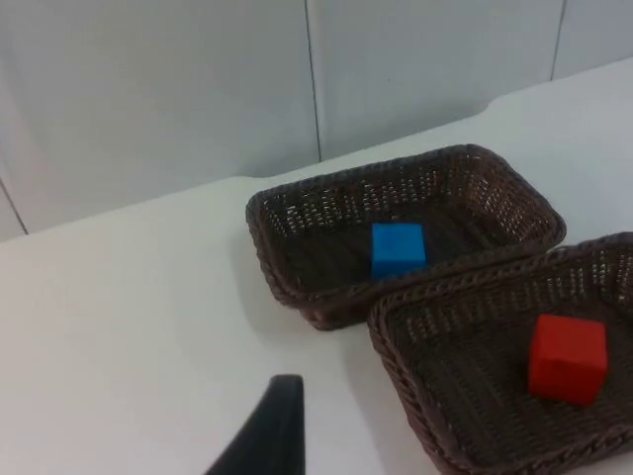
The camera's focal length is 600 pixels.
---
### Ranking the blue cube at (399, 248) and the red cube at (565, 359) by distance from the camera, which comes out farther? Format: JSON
{"answer": "blue cube"}

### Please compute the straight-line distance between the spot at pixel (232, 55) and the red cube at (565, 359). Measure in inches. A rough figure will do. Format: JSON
{"answer_in": 20}

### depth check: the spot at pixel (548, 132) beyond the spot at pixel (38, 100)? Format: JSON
{"answer": true}

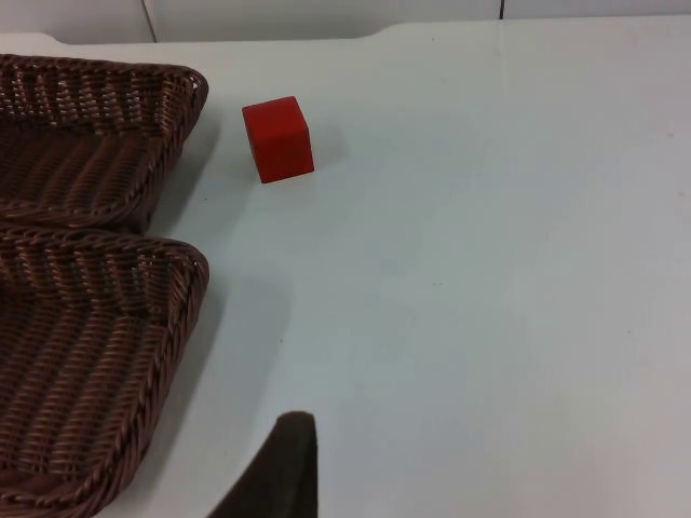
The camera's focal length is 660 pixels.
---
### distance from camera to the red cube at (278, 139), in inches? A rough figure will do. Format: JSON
{"answer_in": 22}

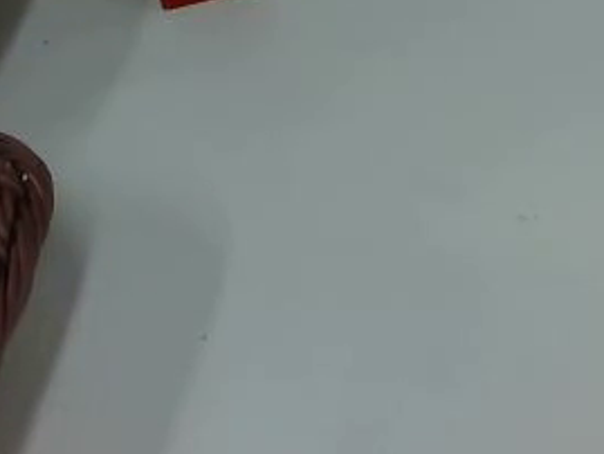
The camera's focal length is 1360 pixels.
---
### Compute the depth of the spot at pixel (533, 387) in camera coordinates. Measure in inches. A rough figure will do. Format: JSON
{"answer_in": 18}

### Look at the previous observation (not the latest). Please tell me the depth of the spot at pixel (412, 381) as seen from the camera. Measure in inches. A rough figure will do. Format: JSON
{"answer_in": 17}

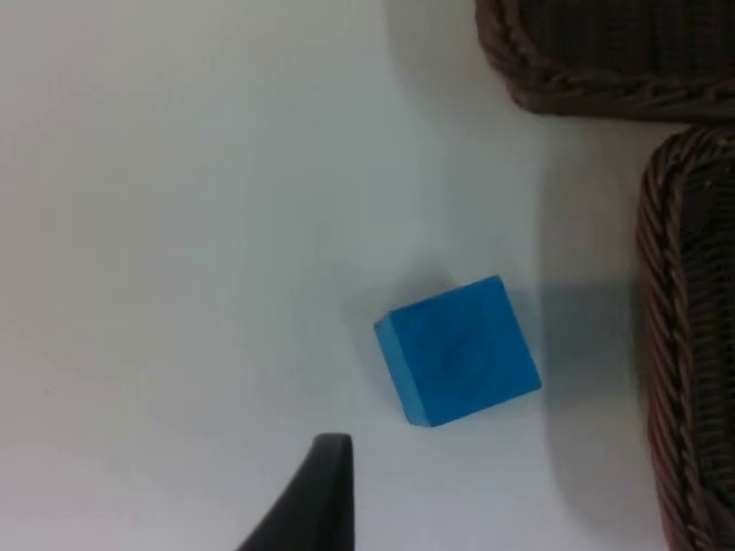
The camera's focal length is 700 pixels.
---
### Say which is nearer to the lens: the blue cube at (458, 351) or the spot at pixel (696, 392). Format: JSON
{"answer": "blue cube at (458, 351)"}

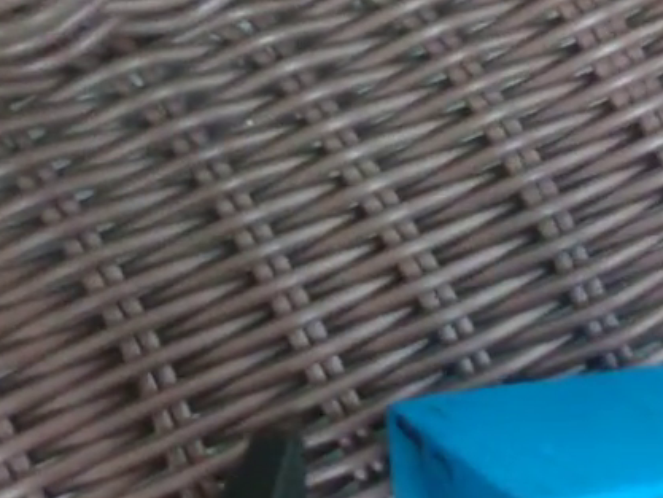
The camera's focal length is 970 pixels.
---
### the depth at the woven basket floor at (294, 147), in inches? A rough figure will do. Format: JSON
{"answer_in": 6}

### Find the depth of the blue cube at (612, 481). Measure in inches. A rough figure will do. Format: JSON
{"answer_in": 4}

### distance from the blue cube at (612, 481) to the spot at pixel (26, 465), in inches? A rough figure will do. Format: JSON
{"answer_in": 3}

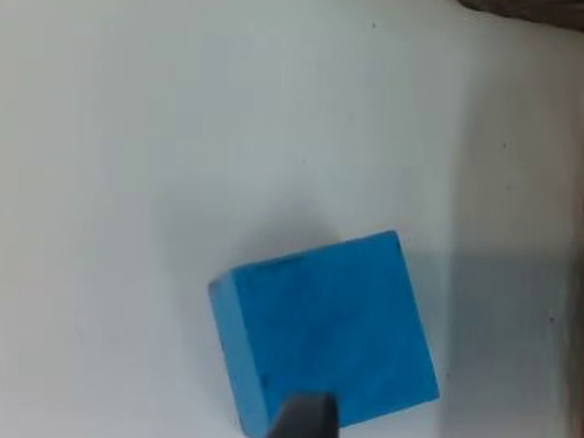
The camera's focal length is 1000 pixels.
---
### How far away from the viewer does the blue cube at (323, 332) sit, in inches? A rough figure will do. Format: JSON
{"answer_in": 11}

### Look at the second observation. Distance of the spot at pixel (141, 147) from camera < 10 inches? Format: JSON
{"answer": false}

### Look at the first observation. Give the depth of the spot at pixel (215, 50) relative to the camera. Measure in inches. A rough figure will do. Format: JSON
{"answer_in": 28}

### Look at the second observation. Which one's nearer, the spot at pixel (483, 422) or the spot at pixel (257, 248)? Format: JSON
{"answer": "spot at pixel (483, 422)"}

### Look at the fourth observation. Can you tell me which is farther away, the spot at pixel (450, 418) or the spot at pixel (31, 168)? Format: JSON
{"answer": "spot at pixel (31, 168)"}

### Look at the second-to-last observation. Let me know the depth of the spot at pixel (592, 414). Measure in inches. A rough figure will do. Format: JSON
{"answer_in": 5}

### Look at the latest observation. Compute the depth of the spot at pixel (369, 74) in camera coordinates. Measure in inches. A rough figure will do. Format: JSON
{"answer_in": 14}

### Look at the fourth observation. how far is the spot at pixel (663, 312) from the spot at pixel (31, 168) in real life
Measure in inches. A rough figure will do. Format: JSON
{"answer_in": 11}

